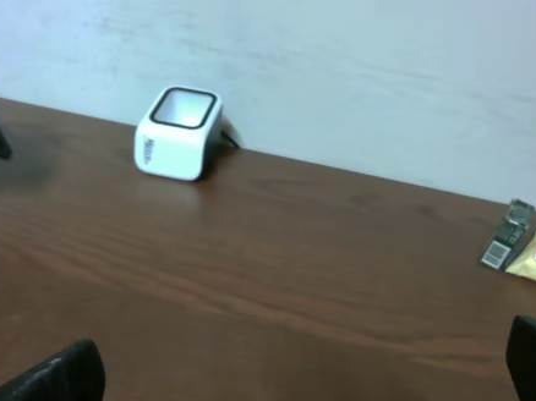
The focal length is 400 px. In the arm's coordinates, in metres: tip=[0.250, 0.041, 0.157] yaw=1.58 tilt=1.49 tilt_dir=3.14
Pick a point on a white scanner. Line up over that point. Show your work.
White scanner: pixel (180, 126)
Where the gripper would land: below the image
Gap right in the image ≈ -0.127 m
Gap up in the image ≈ 0.404 m
Image right, in the arm's axes = (cos(yaw), sin(yaw)) = (cos(1.58), sin(1.58)) = (-0.009, 1.000)
Image up, in the arm's axes = (-sin(yaw), cos(yaw)) = (-1.000, -0.009)
Move = gap right × image right + gap up × image up = -0.127 × (-0.009, 1.000) + 0.404 × (-1.000, -0.009) = (-0.403, -0.131) m
New position = tip + move = (0.250, 0.041) + (-0.403, -0.131) = (-0.153, -0.090) m
Distance to move = √((-0.403)² + (-0.131)²) = 0.424 m
Lined up to begin with (within 0.02 m)? 0.424 ≥ 0.02, so no
